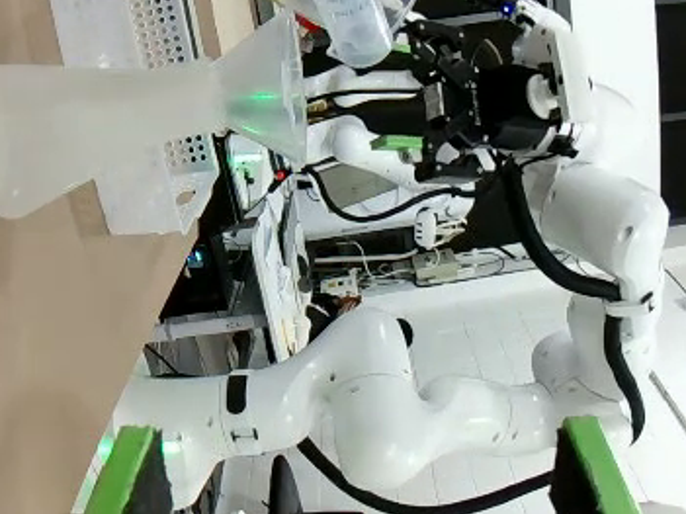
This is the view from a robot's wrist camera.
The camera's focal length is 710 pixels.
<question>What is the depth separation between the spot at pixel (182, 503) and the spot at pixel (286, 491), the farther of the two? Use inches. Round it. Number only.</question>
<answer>81</answer>
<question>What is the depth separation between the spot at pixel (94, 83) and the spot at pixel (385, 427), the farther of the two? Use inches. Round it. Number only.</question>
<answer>16</answer>
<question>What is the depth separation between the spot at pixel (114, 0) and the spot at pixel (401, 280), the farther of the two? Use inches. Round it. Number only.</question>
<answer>183</answer>
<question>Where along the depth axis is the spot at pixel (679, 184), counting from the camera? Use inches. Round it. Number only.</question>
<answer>190</answer>
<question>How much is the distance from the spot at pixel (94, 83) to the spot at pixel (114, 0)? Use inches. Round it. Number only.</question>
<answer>8</answer>
